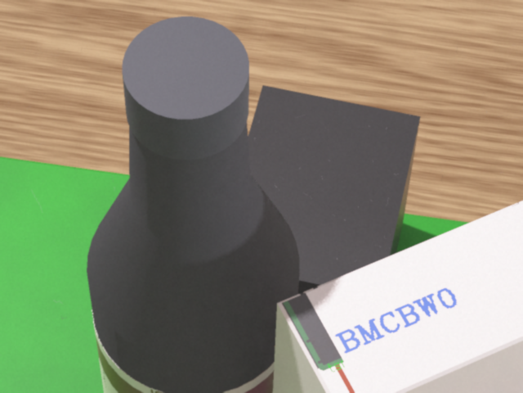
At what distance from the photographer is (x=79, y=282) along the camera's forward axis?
2.072 ft

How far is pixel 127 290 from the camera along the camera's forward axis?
0.455 metres

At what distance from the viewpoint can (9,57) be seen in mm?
1683

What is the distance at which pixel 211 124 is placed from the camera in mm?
395

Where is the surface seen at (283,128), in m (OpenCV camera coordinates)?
(0.007, -0.023, 0.584)

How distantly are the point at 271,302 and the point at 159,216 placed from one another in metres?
0.050

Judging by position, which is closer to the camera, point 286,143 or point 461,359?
point 461,359

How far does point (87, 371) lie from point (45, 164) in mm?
92

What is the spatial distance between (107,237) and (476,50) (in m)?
1.273

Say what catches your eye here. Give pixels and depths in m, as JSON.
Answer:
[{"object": "bottle", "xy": [189, 227], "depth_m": 0.430}]

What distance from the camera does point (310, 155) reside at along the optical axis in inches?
22.75

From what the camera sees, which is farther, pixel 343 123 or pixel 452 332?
pixel 343 123

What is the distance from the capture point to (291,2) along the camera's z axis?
1.725 meters

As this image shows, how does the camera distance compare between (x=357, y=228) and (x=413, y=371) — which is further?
(x=357, y=228)

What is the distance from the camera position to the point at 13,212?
64.7cm

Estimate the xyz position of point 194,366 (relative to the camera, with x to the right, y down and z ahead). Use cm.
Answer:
(-1.8, 4.7, 46.5)

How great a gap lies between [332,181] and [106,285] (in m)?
0.132

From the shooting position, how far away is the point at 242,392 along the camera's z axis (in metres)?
0.487
